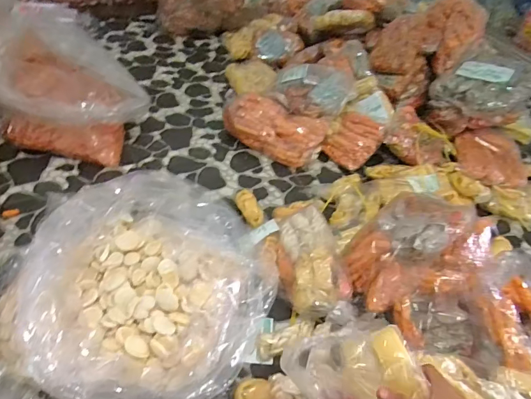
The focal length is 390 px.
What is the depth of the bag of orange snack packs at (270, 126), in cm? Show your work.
Edge pixels: (223, 109), (320, 146)
Real span ≈ 31.1 cm
Span in the image = sqrt((320 - 223)^2 + (146 - 109)^2) = 104 px
Distance from the camera = focal length * real span / span in the image = 390 * 31.1 / 104 = 116.6 cm
